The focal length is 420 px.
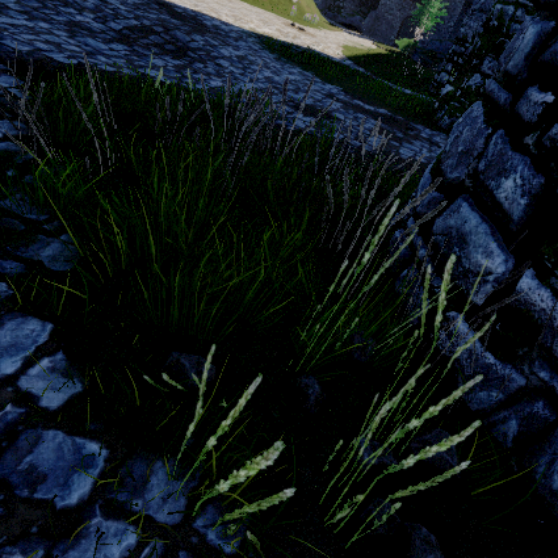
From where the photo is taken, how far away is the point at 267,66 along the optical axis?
10.9 meters

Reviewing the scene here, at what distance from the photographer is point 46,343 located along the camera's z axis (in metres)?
2.23

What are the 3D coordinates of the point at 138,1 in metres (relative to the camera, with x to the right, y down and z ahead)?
(-3.38, -6.76, 10.67)

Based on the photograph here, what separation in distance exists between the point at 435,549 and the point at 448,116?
42.3 feet

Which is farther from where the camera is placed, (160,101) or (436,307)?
(160,101)

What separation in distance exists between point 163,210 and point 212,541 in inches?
84.5

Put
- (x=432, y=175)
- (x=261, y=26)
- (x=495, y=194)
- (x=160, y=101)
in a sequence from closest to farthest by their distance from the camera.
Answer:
(x=495, y=194)
(x=432, y=175)
(x=160, y=101)
(x=261, y=26)

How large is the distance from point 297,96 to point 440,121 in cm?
555

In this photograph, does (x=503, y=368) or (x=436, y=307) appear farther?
(x=436, y=307)

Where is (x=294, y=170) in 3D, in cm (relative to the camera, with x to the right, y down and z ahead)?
(19, -117, 454)

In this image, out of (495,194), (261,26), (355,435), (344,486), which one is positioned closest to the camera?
(344,486)

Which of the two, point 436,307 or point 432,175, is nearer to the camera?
point 436,307

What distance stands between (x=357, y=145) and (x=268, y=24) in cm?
1225

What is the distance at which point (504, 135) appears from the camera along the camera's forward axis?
2905 millimetres

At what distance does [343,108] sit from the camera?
9934mm

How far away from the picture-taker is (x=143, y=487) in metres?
1.77

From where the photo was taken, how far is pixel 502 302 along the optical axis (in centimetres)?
256

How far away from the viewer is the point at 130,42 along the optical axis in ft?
26.8

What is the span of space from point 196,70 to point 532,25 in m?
6.57

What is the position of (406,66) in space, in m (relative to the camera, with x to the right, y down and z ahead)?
(8.12, -13.34, 26.33)

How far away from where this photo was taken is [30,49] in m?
5.74

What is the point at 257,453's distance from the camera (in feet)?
6.73

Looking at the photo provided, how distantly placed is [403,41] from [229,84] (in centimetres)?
4810
